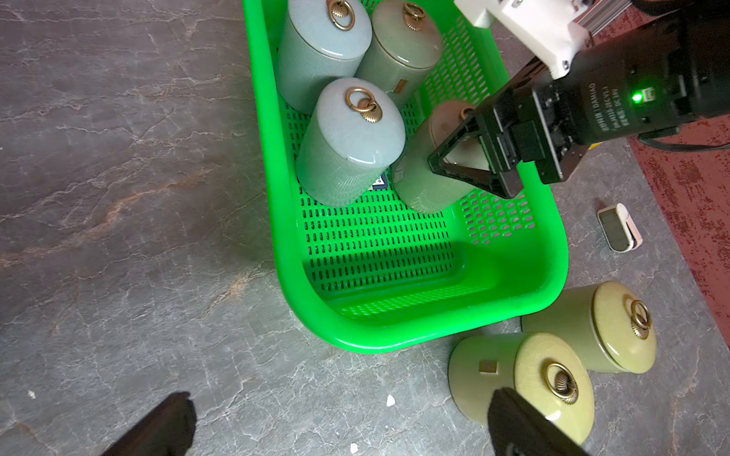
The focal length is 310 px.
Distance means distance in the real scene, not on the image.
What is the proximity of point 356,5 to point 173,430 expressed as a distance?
317 millimetres

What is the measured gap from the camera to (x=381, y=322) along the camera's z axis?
21.1 cm

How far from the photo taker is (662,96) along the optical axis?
6.72 inches

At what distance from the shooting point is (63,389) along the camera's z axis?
193 mm

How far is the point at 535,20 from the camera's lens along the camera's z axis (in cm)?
19.4

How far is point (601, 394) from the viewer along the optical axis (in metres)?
0.40

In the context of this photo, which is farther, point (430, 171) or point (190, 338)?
point (430, 171)

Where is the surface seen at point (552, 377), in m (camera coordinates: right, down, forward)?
(0.142, 0.108, 0.248)

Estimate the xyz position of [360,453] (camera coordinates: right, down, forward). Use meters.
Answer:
(-0.005, 0.180, 0.261)

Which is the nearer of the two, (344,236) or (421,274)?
(344,236)

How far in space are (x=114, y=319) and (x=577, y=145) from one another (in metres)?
0.35

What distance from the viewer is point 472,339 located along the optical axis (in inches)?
12.51

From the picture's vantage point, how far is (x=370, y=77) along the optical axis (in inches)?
12.88

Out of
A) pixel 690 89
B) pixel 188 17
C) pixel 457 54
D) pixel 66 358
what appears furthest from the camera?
pixel 457 54

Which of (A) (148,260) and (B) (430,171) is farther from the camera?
(B) (430,171)

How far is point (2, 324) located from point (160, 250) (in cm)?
10.3

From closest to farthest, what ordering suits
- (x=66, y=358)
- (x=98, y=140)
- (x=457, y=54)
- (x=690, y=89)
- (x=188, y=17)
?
(x=690, y=89), (x=66, y=358), (x=98, y=140), (x=188, y=17), (x=457, y=54)

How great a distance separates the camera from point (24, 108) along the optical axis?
231 millimetres

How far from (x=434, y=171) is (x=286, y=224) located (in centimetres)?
15.6

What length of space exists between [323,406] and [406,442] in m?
0.08

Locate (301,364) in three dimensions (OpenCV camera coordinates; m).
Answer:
(-0.055, 0.110, 0.263)

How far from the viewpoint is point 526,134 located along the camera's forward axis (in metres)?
0.21

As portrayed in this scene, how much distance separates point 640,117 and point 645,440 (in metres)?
0.42
